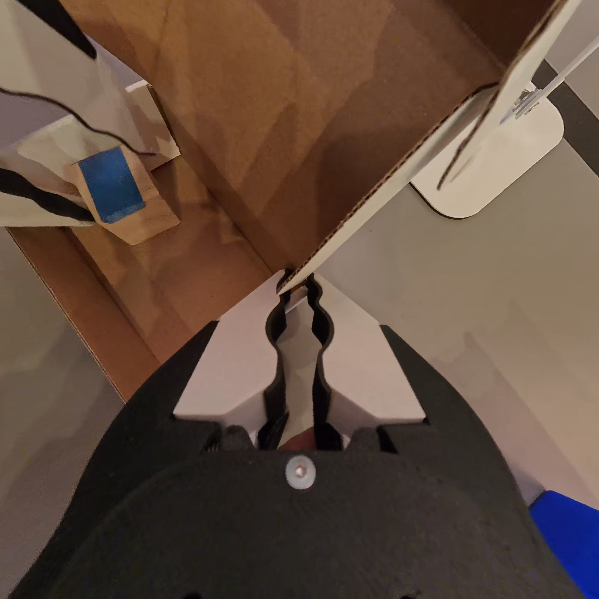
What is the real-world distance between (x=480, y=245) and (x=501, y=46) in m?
0.178

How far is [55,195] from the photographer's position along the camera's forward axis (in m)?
0.133

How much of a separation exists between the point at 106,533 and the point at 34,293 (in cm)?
20.3

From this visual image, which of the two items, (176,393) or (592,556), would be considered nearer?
(176,393)

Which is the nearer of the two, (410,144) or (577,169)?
(410,144)

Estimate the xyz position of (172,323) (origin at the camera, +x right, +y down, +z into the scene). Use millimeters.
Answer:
(-89, 17, 176)

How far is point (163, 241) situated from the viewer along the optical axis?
184mm

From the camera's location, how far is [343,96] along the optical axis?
9.6cm

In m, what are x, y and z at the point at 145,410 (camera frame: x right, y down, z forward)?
(-0.040, 0.029, 0.065)

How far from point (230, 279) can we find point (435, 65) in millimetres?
153

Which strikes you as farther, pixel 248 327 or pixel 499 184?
pixel 499 184

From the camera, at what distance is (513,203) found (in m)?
0.221

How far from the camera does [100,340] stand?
0.131 meters

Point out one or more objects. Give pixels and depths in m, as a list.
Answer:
- cube (113, 188): 0.147 m
- box floor (181, 285): 0.181 m
- raised box lid (356, 129): 0.097 m
- grey table (454, 324): 0.198 m
- blue bin (567, 534): 0.152 m

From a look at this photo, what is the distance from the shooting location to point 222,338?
0.287ft

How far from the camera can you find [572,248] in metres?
0.219

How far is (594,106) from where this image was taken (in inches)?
9.73

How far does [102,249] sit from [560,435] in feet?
1.198
